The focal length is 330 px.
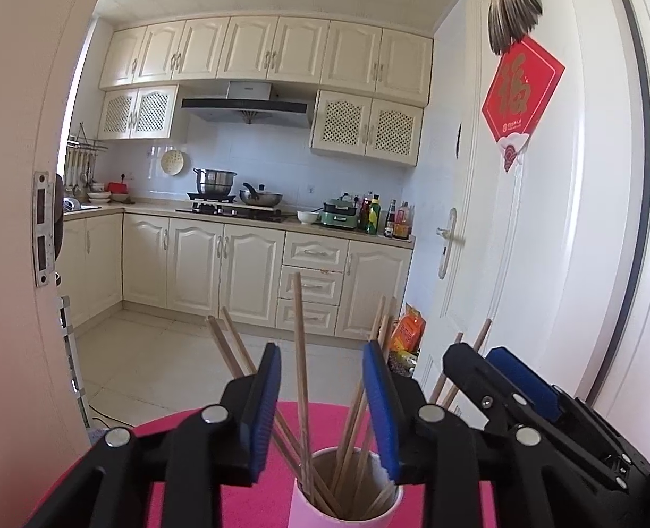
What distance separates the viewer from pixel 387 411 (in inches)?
3.37

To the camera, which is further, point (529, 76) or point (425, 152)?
point (425, 152)

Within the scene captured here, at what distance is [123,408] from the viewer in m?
1.161

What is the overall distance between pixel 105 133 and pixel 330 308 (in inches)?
90.87

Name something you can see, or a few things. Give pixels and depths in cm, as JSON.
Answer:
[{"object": "white door", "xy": [555, 233], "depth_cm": 49.7}, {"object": "red decoration", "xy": [520, 94], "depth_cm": 61.1}]

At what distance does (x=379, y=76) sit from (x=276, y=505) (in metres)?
2.289

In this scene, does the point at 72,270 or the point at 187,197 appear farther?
the point at 187,197

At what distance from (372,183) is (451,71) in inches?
41.72

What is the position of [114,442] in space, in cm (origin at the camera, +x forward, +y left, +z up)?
(6.2, 5.4, -4.6)

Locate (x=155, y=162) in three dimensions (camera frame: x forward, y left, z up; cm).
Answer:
(238.9, 141.9, 86.2)

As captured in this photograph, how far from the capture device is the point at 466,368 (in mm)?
129

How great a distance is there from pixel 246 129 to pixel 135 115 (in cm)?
94.1

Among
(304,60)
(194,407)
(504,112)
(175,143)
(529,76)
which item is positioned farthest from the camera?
(175,143)

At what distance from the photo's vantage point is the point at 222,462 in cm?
6.6

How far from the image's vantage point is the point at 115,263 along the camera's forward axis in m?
1.964

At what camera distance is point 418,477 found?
6.8cm

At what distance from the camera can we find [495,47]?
70.1 centimetres

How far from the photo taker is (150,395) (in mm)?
1313
